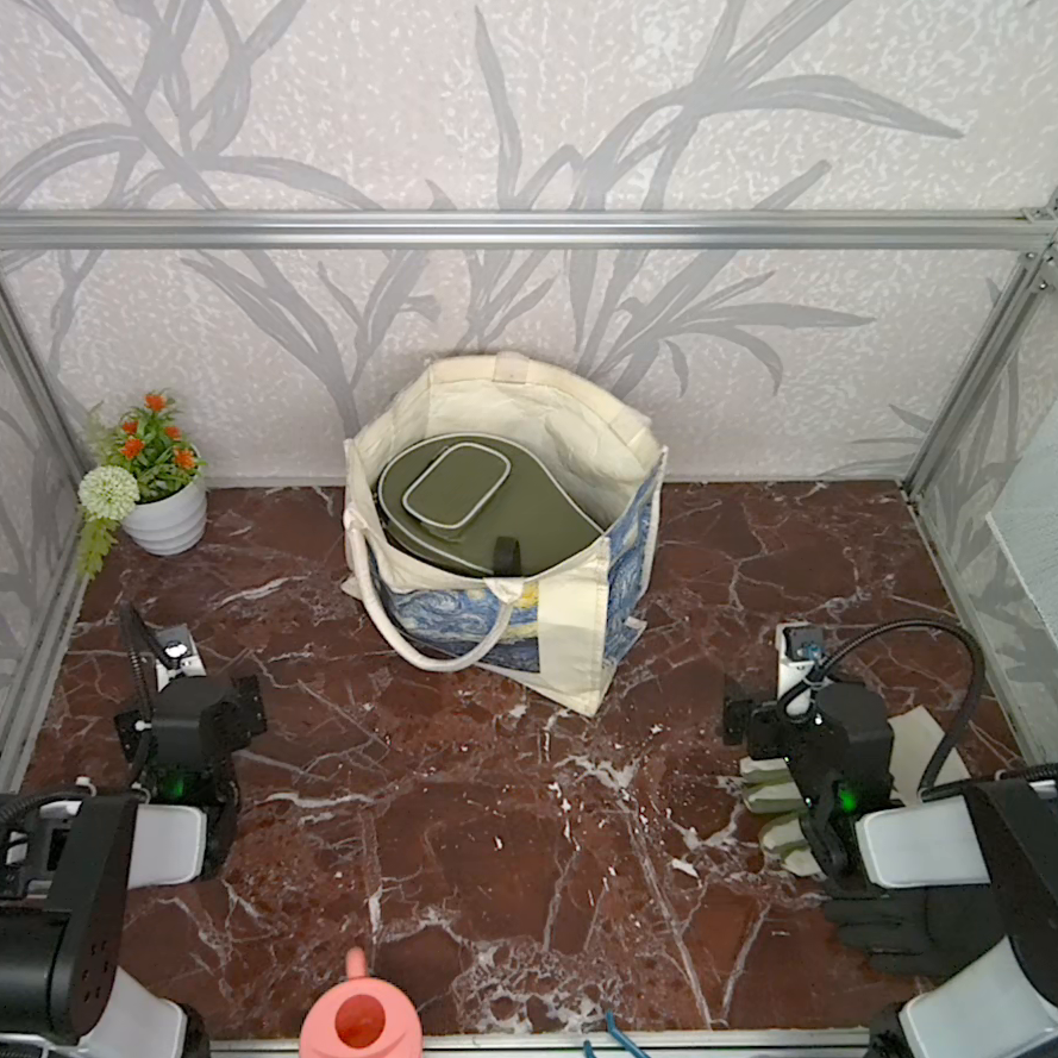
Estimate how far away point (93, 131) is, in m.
0.89
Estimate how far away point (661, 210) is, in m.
0.97
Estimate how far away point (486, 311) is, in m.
1.07
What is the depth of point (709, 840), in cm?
90.8
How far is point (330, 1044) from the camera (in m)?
0.68
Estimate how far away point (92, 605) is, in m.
1.10
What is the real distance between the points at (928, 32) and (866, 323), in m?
0.33
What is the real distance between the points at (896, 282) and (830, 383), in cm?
15.5
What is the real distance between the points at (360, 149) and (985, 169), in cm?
66.7
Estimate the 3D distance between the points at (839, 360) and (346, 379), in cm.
63.7
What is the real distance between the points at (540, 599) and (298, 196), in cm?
51.1
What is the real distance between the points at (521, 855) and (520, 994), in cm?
13.4
